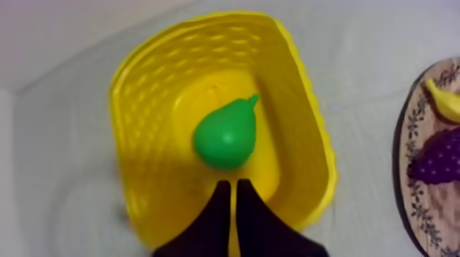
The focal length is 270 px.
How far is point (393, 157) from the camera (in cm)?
29.9
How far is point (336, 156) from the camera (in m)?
0.316
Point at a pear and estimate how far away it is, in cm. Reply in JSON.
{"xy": [226, 133], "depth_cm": 28.6}
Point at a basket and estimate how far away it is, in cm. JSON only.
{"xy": [158, 102], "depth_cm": 33.4}
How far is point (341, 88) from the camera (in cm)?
33.4
